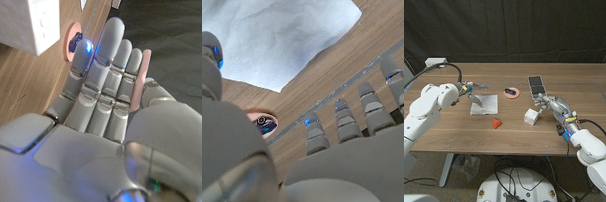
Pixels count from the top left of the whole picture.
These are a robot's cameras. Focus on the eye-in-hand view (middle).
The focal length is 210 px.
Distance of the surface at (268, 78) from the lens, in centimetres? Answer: 26.0 centimetres
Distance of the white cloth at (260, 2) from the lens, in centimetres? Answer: 17.7 centimetres
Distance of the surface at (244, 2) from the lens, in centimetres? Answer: 17.3 centimetres
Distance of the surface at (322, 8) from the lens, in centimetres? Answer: 20.0 centimetres
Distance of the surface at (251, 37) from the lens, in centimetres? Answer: 20.4 centimetres
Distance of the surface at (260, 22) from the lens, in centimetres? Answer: 19.3 centimetres
